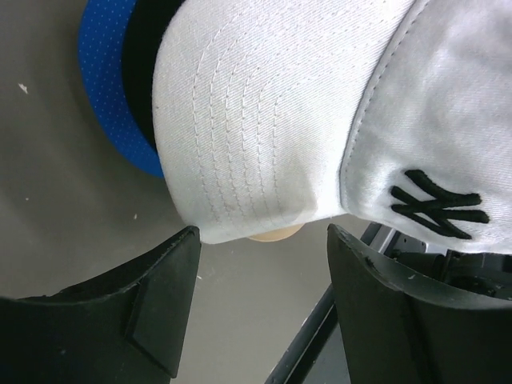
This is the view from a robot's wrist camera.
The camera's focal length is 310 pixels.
* **the royal blue brim at (108, 89) offset from gripper (L/R):** 8.8 cm left
* **the black brim at (140, 65) left-right relation to gripper:** left
